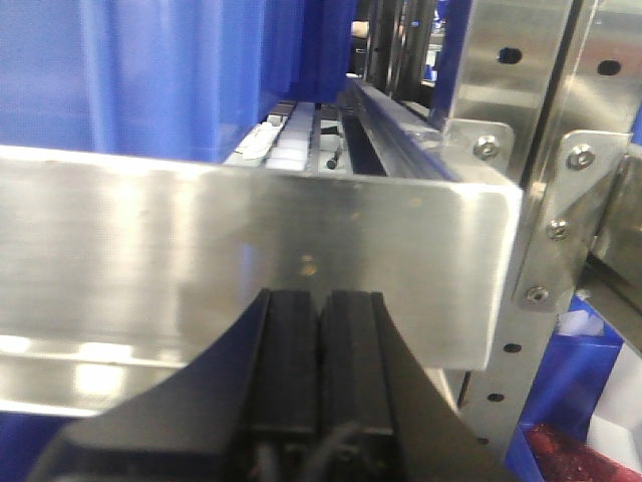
> I want to know how far the point at (x=404, y=463) is from the camera. Give it in cm. Round it. Answer in JSON.
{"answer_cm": 6}
> For my depth test, please say which of the point at (x=61, y=460) and the point at (x=178, y=362) is the farther object. Answer in JSON.
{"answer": "point at (x=178, y=362)"}
> 10 centimeters — is the point at (x=134, y=223) closer than that to the camera? Answer in JSON.
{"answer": false}
> How far off is the point at (x=133, y=347) from whoever took this picture, in cm? Round it. Answer in JSON.
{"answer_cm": 17}
